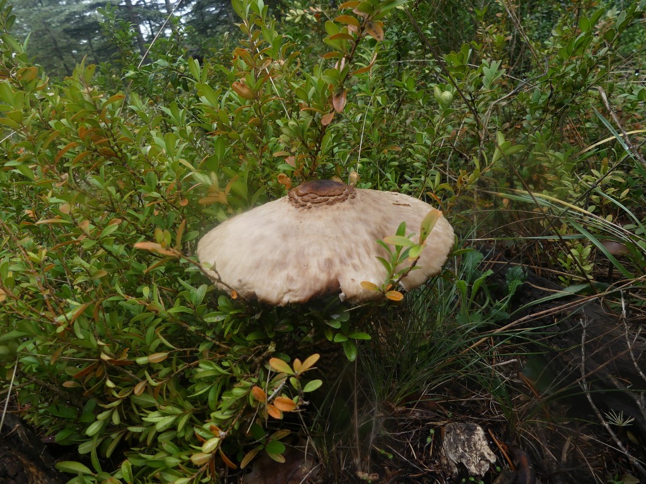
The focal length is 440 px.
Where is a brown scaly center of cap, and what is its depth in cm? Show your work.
Position in the image: (320, 193)
Edge pixels: (287, 196), (354, 190)
Apparent span = √((354 - 287)² + (196 - 190)²) = 67 px
Actual span ≈ 4.7 cm
Distance = focal length × actual span / apparent span = 440 × 4.7 / 67 = 30.9 cm
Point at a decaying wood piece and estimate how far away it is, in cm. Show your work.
Position in the image: (465, 449)
Edge pixels: (446, 425), (485, 473)
Apparent span = √((485 - 446)² + (473 - 425)²) = 62 px
Actual span ≈ 4.6 cm
Distance = focal length × actual span / apparent span = 440 × 4.6 / 62 = 32.6 cm
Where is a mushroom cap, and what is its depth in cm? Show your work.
Position in the image: (319, 244)
Edge pixels: (199, 258), (451, 229)
Apparent span = √((451 - 199)² + (258 - 229)²) = 254 px
Actual span ≈ 16.7 cm
Distance = focal length × actual span / apparent span = 440 × 16.7 / 254 = 28.9 cm
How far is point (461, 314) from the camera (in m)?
0.411
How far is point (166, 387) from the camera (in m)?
0.292
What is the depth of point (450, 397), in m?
0.368
